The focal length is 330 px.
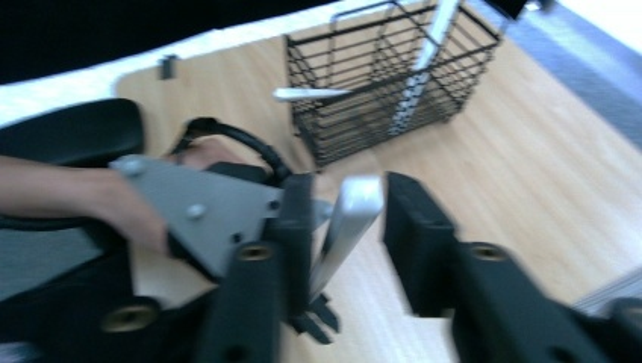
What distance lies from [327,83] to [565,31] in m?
1.698

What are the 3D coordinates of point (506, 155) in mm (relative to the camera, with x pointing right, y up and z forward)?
(229, 32, 404)

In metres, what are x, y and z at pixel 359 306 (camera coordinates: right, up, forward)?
(0.037, -0.119, 0.310)

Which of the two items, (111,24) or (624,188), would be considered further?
(111,24)

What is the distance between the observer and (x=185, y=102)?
0.450m

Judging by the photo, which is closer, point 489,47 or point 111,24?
point 489,47

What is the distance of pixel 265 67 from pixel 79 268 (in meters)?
0.379

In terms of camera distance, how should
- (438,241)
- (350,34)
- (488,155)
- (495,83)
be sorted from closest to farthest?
(438,241) → (488,155) → (495,83) → (350,34)

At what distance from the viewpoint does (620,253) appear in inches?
13.30

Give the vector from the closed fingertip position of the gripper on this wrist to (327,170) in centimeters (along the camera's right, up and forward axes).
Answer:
(0.0, 1.9, 27.9)

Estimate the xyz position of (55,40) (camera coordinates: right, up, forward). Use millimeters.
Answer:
(-843, 448, 1039)

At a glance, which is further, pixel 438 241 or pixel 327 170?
pixel 327 170

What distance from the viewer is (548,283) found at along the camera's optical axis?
0.321m

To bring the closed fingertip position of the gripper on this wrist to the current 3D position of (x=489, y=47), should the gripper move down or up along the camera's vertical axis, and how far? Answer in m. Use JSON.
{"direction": "up", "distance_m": 0.136}

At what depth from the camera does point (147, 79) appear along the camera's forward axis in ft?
1.556

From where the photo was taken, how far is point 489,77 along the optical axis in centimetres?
47.7

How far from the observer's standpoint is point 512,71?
1.591 ft

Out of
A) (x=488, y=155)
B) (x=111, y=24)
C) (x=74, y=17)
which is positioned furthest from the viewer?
(x=111, y=24)

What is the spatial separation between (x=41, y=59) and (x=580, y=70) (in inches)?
81.51

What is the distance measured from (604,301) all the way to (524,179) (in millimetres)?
142

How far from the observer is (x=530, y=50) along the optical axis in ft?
4.869

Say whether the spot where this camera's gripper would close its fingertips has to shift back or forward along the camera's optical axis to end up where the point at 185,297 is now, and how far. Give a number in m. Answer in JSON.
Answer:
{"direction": "forward", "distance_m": 0.202}

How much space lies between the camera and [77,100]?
4.393 ft

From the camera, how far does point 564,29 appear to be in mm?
1564

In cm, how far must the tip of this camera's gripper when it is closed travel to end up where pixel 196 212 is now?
7.1

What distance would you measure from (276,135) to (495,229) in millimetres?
276

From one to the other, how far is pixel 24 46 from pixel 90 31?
18.7cm
